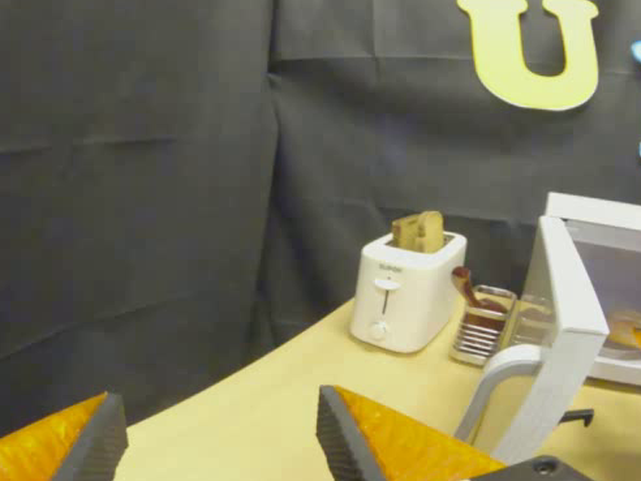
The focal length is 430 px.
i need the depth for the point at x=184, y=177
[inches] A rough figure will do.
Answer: 32 inches
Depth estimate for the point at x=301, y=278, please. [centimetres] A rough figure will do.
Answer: 118 centimetres
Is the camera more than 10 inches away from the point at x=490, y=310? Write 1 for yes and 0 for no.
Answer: 1
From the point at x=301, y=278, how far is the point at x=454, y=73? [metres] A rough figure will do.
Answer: 0.74 metres
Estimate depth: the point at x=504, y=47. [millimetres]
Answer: 821 millimetres
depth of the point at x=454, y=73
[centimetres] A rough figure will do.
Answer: 88 centimetres
